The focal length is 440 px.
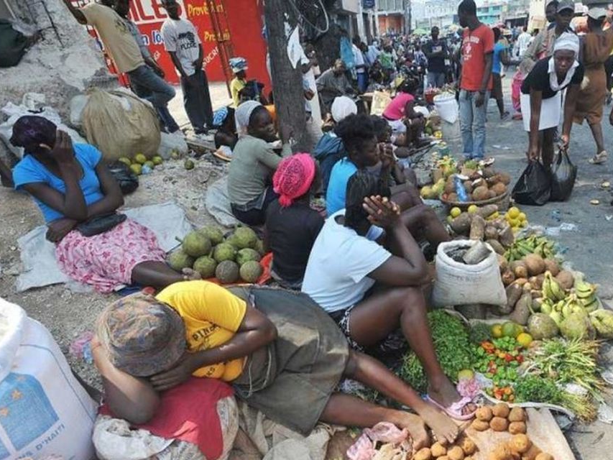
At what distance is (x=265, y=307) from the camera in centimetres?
242

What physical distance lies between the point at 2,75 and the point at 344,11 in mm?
15993

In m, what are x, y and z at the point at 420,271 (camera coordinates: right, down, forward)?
(0.62, 0.22, 2.39)

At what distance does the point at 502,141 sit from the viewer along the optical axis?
273 inches

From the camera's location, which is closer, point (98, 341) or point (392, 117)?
point (98, 341)

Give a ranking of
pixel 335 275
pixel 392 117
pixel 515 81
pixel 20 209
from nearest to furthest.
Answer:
pixel 335 275 → pixel 20 209 → pixel 392 117 → pixel 515 81

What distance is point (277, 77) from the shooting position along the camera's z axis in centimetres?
497

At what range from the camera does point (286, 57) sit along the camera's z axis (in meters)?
4.87

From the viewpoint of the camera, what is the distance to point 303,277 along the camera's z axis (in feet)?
10.1

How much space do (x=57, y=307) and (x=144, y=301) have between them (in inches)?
70.6

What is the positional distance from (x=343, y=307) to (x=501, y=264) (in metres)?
1.30

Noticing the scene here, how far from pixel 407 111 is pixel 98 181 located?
497cm

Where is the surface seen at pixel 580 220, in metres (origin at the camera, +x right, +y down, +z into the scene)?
(2.63, -0.09, 4.30)

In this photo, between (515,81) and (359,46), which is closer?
(515,81)

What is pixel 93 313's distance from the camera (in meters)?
3.16

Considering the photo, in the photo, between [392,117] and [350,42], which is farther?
[350,42]

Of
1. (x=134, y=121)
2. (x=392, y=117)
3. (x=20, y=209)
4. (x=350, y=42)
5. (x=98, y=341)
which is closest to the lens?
(x=98, y=341)

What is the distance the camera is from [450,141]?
6.97 m

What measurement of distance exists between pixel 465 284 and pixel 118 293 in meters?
2.51

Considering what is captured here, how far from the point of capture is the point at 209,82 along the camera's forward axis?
12374 millimetres

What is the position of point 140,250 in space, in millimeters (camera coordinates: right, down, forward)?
(-1287, 159, 3360)

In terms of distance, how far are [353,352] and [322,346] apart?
0.72 feet

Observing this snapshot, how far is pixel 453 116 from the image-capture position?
6586 millimetres
